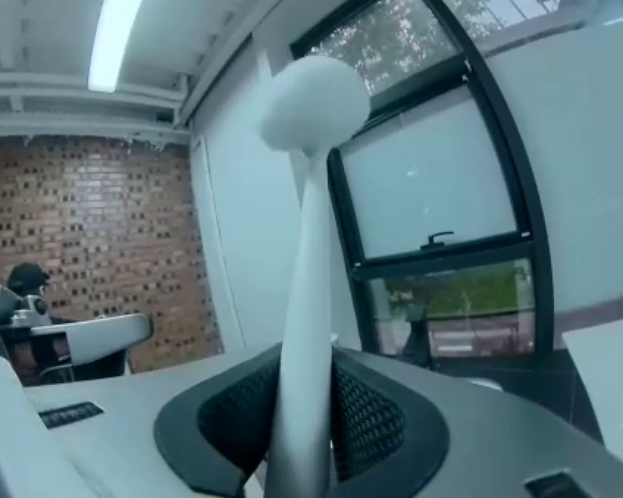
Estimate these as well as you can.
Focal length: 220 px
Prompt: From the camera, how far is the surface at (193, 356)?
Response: about 2.26 m

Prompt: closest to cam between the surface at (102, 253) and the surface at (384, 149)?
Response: the surface at (384, 149)

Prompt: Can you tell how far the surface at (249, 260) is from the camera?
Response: about 1.82 m

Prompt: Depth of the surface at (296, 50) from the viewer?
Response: about 1.58 m

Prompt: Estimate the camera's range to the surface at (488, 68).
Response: about 0.80 m

